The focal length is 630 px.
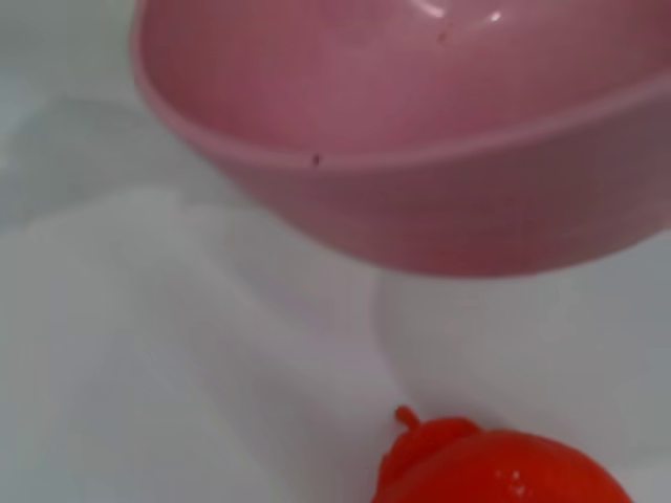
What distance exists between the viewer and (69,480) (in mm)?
251

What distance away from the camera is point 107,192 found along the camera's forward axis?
0.348 m

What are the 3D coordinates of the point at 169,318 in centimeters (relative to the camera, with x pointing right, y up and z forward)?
(-8.1, -3.0, 29.7)

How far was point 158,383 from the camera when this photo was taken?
27.7 centimetres

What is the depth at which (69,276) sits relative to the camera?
314mm

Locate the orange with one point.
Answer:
(503, 472)

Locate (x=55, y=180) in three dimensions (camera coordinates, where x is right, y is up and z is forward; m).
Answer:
(-0.159, 0.040, 0.354)

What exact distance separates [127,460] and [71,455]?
2.3cm

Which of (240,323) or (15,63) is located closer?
(240,323)

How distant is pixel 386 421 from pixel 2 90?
1.046 feet

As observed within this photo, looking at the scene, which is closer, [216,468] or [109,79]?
[216,468]

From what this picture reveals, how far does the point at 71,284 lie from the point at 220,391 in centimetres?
9.8

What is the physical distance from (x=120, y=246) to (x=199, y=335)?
0.071 metres

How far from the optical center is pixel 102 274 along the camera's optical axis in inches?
12.36

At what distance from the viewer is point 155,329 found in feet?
0.963

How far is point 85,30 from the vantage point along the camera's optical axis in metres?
0.438

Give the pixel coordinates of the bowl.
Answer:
(419, 157)

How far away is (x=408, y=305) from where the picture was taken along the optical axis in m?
0.297
